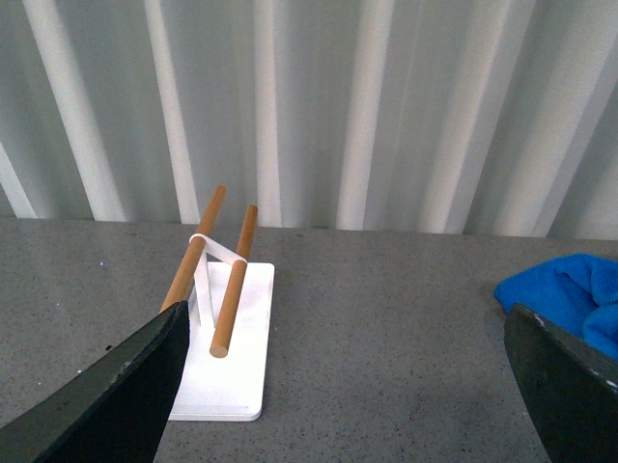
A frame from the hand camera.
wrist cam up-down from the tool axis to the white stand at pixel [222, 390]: down by 26.7 centimetres
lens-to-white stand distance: 39.8 centimetres
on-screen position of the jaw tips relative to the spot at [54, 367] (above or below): above
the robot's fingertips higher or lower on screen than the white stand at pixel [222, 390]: higher
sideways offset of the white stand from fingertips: left by 9.8 centimetres
